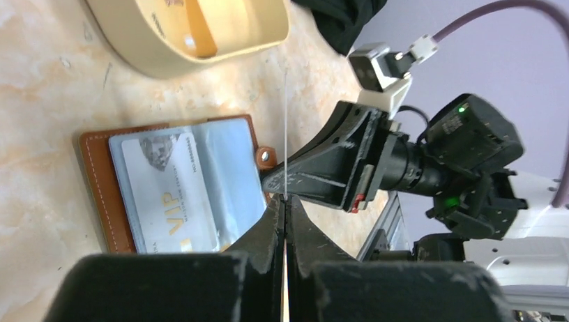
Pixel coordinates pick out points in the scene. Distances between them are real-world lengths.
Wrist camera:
Distance (the spot at pixel (x=454, y=37), the spot at pixel (x=491, y=76)): 11.4cm
distance from camera to the spot at pixel (x=347, y=240): 46.1cm
estimated 3D distance, the spot at pixel (x=366, y=125) to the spot at pixel (x=12, y=92): 24.0cm
closest to lens, the spot at pixel (x=12, y=92) or the spot at pixel (x=241, y=178): the spot at pixel (x=12, y=92)
front-most of the spot at pixel (x=491, y=76), the spot at pixel (x=275, y=209): the spot at pixel (x=275, y=209)
viewer distance to the spot at pixel (x=366, y=125): 27.2cm
the spot at pixel (x=454, y=37) distance from viewpoint: 64.3cm
Euclidean the spot at pixel (x=241, y=178)–the spot at pixel (x=347, y=240): 27.0cm
